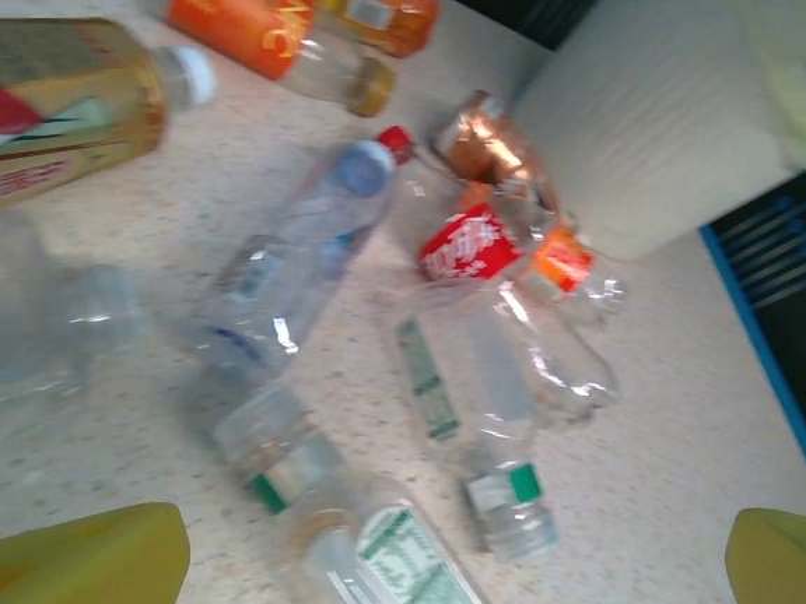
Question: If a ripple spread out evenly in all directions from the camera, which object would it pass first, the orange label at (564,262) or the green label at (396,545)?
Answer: The green label.

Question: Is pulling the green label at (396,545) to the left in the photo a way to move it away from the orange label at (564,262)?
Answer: Yes.

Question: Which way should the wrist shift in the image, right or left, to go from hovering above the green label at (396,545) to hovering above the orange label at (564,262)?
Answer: Right.

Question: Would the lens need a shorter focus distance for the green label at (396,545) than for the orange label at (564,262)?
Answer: Yes.

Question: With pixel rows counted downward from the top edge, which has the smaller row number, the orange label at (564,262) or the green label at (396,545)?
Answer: The orange label.

